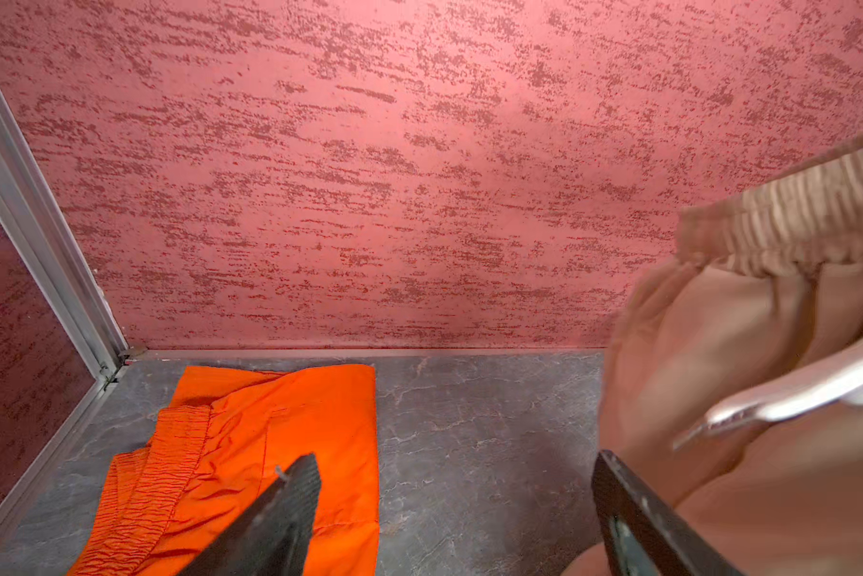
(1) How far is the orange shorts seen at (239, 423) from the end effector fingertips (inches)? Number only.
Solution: 16.8
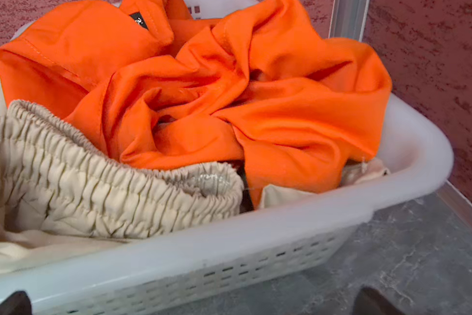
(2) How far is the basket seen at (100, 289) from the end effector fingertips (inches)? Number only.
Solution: 2.0
